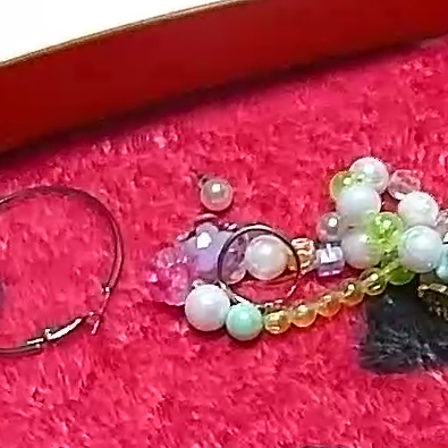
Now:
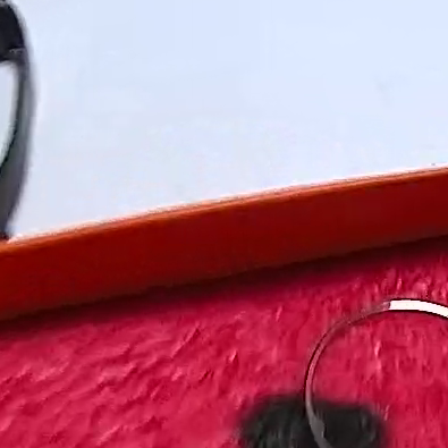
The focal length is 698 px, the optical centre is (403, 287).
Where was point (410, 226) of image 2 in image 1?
[35, 116]
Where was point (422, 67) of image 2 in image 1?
out of view
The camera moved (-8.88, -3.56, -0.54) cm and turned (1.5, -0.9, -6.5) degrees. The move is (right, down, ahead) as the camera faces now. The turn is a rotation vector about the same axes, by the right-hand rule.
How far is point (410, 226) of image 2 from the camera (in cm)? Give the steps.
Match in image 1: (35, 116)
Lens distortion: too large to triangulate
Estimated depth ≈ 16.6 cm
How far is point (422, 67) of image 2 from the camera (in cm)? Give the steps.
Match in image 1: out of view, so can't triangulate
Estimated depth ≈ 20.9 cm
